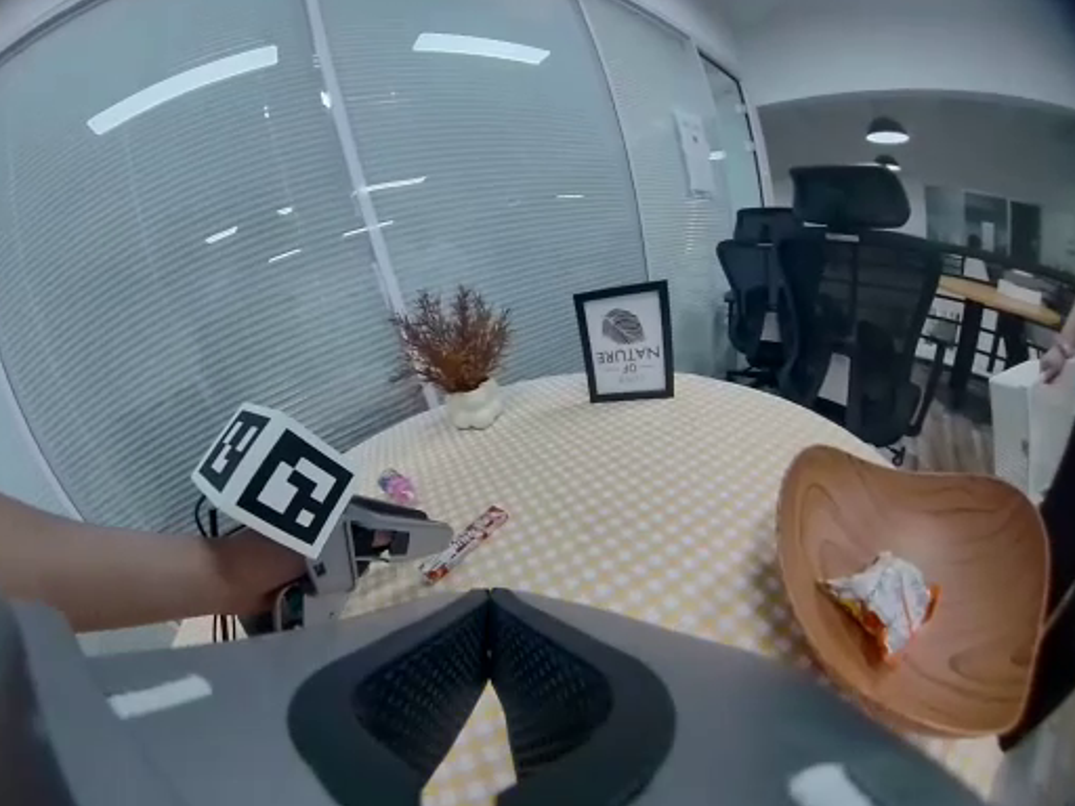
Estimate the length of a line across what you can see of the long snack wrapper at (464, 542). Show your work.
Real size: about 11.9 cm
Edges: (422, 577), (504, 511)
Apparent size = sqrt((504 - 422)^2 + (577 - 511)^2) = 105 px
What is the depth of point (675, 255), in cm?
130.6
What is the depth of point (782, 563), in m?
0.160
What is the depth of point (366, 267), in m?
0.721
